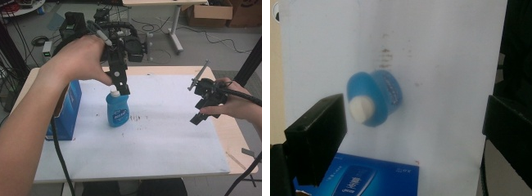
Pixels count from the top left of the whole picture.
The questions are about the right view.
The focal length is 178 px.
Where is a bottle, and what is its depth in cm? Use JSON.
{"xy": [380, 95], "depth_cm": 25.4}
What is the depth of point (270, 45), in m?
0.46
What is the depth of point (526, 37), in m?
0.44
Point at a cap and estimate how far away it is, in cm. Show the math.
Pixel: (360, 109)
Edge pixels: (362, 95), (362, 123)
Span in pixels = 123 - 95 = 28 px
Physical span ≈ 3.5 cm
Depth = focal length · physical span / span in pixels = 178 · 3.5 / 28 = 22.2 cm
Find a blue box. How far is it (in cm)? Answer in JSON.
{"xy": [358, 180], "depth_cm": 36.1}
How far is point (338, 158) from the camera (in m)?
0.43
